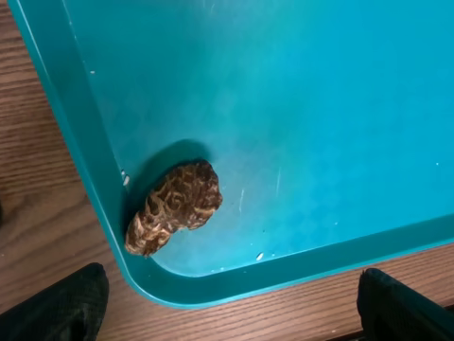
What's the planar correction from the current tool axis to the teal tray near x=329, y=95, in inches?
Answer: right by 2.2 and up by 1.3
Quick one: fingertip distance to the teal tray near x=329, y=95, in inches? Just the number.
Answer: 5.0
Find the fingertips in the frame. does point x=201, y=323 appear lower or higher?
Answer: lower
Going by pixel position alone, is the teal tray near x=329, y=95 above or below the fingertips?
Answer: above
